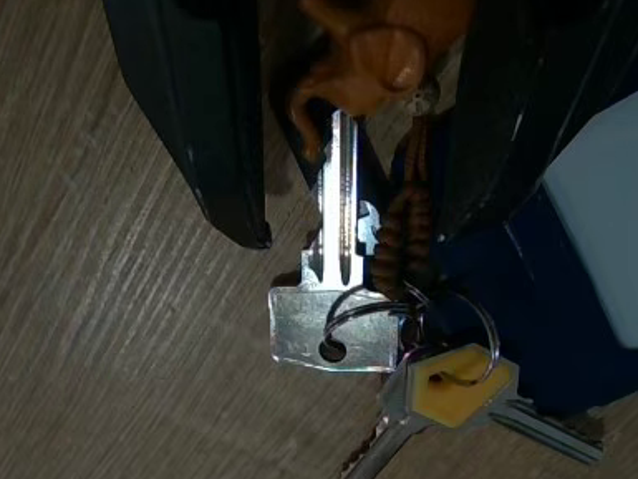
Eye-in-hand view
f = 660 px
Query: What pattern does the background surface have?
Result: It has a streaky brown wood-grain pattern.
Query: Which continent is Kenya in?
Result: Africa
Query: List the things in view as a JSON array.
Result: ["black gripper fingers", "silver keys", "key with a yellow head", "metal key rings", "orange-brown charm", "brown braided cord", "dark blue flat object", "pale flat object", "wood-grain surface"]
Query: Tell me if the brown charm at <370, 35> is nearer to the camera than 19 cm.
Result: Yep
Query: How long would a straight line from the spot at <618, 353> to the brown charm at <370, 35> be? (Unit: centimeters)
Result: 8.1 cm
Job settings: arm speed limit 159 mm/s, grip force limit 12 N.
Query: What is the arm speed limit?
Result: The arm speed limit is 159 mm/s.
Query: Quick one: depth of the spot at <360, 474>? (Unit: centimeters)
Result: 15.0 cm
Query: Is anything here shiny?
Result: Yes, there is shiny metal.
